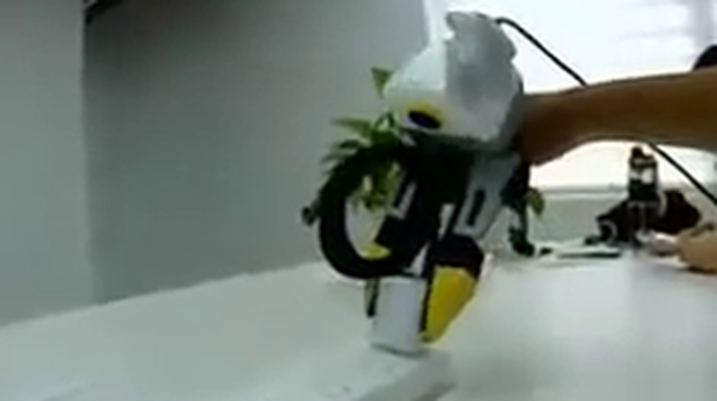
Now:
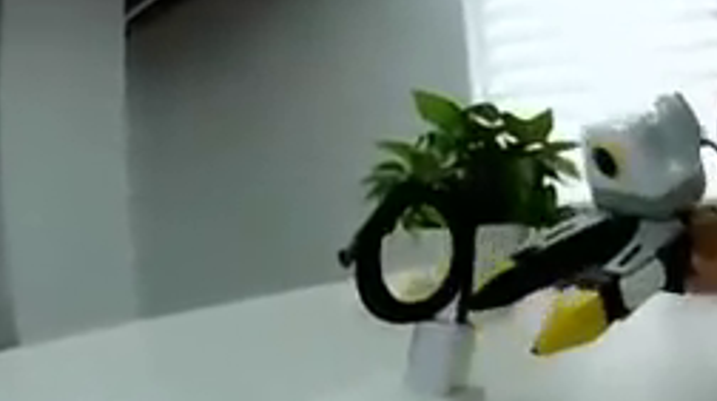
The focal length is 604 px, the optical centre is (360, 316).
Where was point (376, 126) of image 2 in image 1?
[336, 106]
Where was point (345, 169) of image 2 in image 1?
[305, 150]
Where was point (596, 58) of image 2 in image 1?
[557, 43]
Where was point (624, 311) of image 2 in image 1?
moved
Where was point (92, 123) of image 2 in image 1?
[51, 110]
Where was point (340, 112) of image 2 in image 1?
[299, 97]
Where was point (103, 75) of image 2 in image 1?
[63, 61]
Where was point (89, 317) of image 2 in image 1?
[48, 306]
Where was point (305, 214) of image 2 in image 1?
[264, 200]
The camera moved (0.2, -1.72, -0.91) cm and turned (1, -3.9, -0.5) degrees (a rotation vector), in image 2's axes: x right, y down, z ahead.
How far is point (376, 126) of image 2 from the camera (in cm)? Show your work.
In image 1: (336, 106)
Lens distortion: too large to triangulate
Depth ≈ 270.8 cm
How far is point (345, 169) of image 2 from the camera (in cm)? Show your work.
In image 1: (305, 150)
Lens distortion: small
Corrected for the turn = (305, 150) rotated by (-1, 3.9, 0.5) degrees = (348, 162)
Parallax in y = 162 - 169 = -7 px, too small to triangulate
Depth ≈ 285.1 cm
